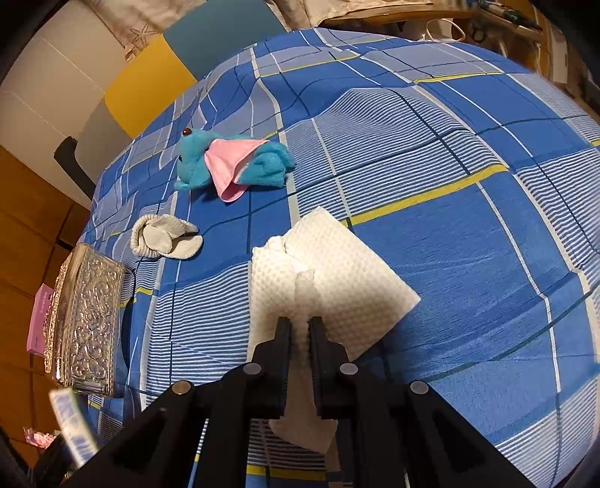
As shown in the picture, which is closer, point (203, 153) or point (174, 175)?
point (203, 153)

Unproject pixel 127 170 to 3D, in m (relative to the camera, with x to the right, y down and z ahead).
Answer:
(-0.501, -0.270, 0.500)

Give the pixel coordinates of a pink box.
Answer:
(39,322)

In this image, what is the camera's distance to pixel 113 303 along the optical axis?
7.98 inches

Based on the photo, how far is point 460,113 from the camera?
0.138 metres

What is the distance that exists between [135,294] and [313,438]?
0.842ft

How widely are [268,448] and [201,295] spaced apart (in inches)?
5.11

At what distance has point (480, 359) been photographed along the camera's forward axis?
3.05 inches

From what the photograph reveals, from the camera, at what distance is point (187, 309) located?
0.182 m

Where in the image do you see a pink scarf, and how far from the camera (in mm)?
(233,160), 193 mm

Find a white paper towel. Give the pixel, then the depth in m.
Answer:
(337,269), 0.131 m

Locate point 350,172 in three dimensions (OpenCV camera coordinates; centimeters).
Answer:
(4.0, -7.0, 16.4)

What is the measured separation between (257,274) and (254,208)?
0.077 m

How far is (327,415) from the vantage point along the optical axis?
6.3cm

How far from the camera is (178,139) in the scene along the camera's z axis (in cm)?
48.7

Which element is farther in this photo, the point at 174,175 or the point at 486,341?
the point at 174,175

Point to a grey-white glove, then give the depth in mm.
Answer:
[165,237], 205 mm

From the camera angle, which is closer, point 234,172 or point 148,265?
point 234,172

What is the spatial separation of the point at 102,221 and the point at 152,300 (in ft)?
1.900

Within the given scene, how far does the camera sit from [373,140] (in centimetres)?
16.6

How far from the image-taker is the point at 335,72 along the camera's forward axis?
230 millimetres
